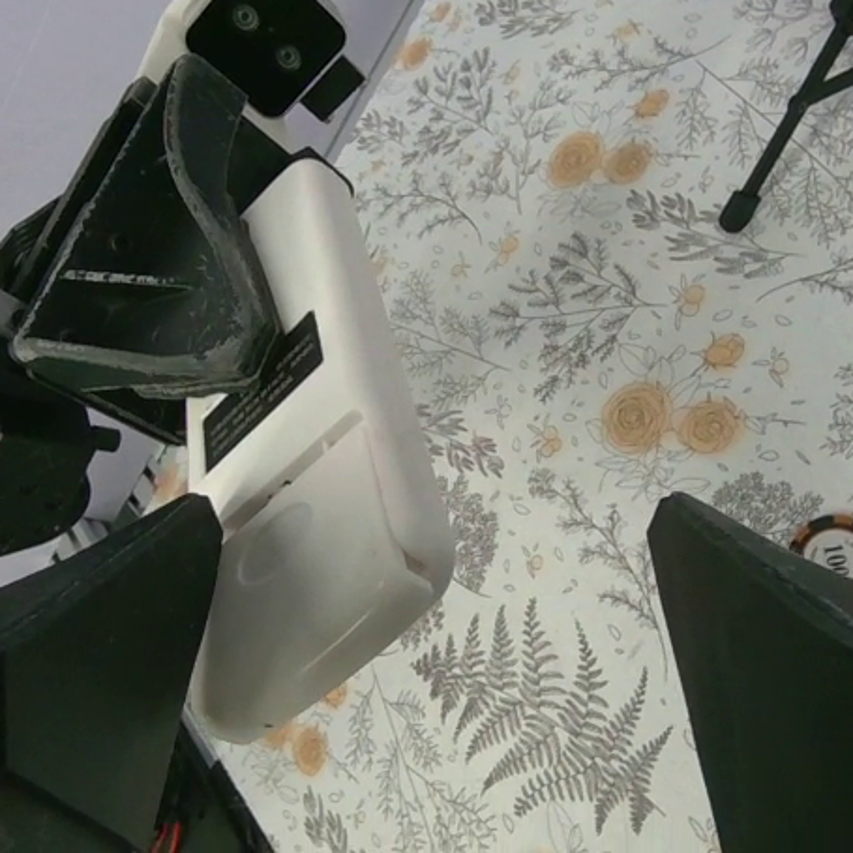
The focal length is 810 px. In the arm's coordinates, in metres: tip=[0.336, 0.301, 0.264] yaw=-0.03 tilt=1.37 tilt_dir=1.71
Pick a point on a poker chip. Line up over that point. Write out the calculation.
Poker chip: at (837, 542)
Going straight down, the gripper lands at: (434, 511)
Error right in the picture ~ 0.011 m
Error up in the picture ~ 0.046 m (measured in the arm's xy plane; from this camera angle, the point appears below the landing spot)
Picture right, in the arm's axes = (cos(yaw), sin(yaw)) = (cos(-0.03), sin(-0.03)) = (1.000, -0.030)
Picture up, in the arm's axes = (-sin(yaw), cos(yaw)) = (0.030, 1.000)
Move = error right * picture right + error up * picture up = 0.011 * (1.000, -0.030) + 0.046 * (0.030, 1.000) = (0.012, 0.046) m
Goal = tip + move = (0.336, 0.301) + (0.012, 0.046) = (0.348, 0.347) m
Distance to move = sqrt(0.012**2 + 0.046**2) = 0.048 m
Lined up before the move (within 0.02 m)? 0.048 >= 0.02, so no
